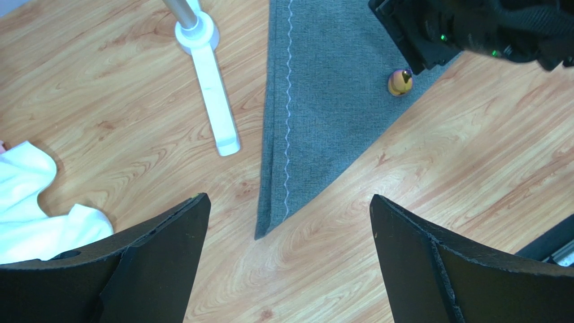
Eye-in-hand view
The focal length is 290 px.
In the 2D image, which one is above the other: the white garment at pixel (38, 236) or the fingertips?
the fingertips
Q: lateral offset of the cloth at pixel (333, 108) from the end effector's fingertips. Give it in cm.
5.9 to the right
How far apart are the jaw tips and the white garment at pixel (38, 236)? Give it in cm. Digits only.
40.8
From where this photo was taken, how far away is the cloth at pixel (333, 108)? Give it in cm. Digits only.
41.6
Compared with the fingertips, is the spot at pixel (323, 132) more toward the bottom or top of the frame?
top
